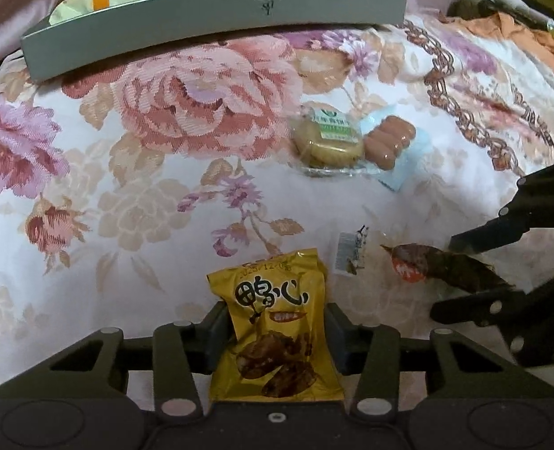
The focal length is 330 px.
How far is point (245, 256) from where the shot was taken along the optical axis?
19.2 centimetres

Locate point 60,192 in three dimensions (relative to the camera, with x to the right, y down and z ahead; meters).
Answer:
(-0.151, -0.023, 0.198)

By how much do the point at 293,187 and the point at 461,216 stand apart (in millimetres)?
133

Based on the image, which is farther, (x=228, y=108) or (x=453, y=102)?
(x=453, y=102)

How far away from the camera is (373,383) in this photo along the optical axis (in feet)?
0.221

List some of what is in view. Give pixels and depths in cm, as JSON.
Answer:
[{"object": "yellow snack packet", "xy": [276, 325], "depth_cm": 13.9}, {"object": "grey tray", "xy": [211, 29], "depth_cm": 21.3}, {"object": "floral bedspread", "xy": [95, 174], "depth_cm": 21.1}]

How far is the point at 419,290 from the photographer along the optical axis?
0.616ft

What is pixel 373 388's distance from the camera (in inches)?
2.56

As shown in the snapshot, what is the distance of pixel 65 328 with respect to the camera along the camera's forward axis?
148mm

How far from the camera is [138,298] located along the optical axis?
0.167 meters

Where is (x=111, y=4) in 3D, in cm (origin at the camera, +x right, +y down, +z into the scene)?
(-11.7, -15.7, 17.7)

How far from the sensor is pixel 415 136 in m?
0.271

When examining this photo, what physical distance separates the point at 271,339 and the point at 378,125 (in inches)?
8.35

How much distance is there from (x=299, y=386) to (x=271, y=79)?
22.3cm

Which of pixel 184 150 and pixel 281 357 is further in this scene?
pixel 184 150

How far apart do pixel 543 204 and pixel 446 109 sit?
0.206 metres

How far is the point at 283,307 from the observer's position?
0.143 metres

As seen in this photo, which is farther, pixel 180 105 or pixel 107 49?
pixel 180 105
